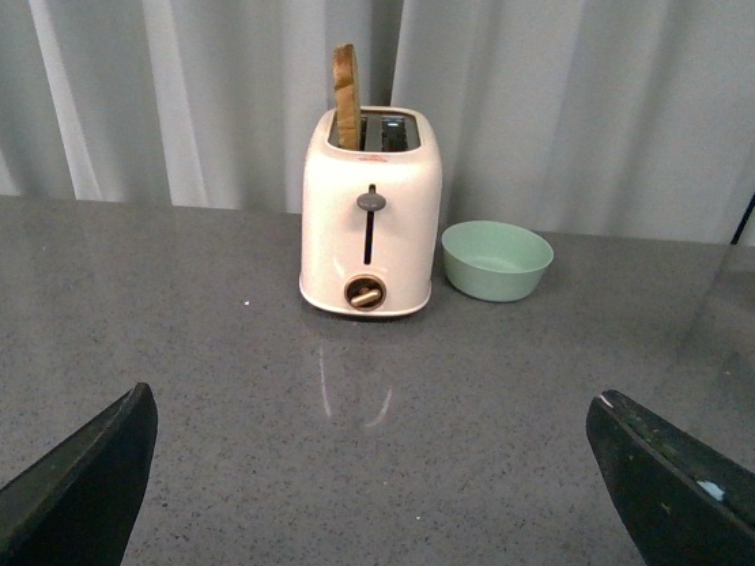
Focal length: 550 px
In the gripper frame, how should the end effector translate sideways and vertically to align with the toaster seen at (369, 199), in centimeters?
3.3 right, 9.0 down

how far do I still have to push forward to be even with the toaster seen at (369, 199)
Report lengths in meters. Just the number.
0.354

